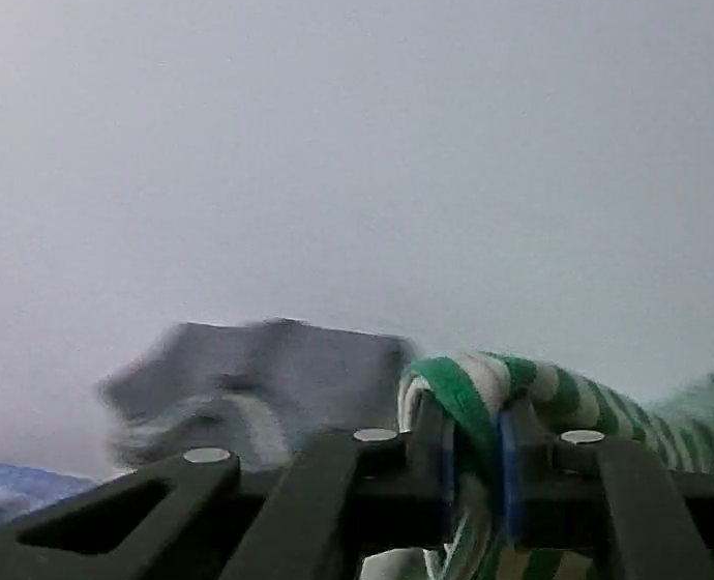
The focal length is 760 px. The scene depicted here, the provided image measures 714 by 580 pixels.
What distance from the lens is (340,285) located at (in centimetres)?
64.1

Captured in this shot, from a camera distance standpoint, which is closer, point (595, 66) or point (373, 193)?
point (595, 66)

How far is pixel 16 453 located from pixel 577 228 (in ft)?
2.60

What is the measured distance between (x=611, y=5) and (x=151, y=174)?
16.34 inches

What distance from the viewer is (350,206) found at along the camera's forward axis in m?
0.61

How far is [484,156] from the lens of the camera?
55.1 cm

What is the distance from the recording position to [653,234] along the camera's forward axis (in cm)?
53.1

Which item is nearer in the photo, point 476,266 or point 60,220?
point 476,266

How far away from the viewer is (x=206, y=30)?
59.0 centimetres

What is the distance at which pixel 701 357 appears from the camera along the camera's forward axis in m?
0.56

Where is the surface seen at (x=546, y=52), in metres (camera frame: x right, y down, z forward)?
(0.129, -0.164, 0.504)

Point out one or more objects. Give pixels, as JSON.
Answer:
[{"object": "green-and-white striped shirt", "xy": [467, 383]}]

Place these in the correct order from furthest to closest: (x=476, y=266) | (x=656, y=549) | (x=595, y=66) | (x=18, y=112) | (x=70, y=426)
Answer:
(x=70, y=426)
(x=18, y=112)
(x=476, y=266)
(x=595, y=66)
(x=656, y=549)

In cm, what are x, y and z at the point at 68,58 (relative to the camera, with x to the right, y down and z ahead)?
(-27.1, -20.5, 65.6)

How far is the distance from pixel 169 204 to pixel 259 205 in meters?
0.09

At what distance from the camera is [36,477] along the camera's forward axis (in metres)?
0.83

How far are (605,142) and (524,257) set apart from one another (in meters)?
0.11

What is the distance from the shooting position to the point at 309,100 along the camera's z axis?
58.2 centimetres
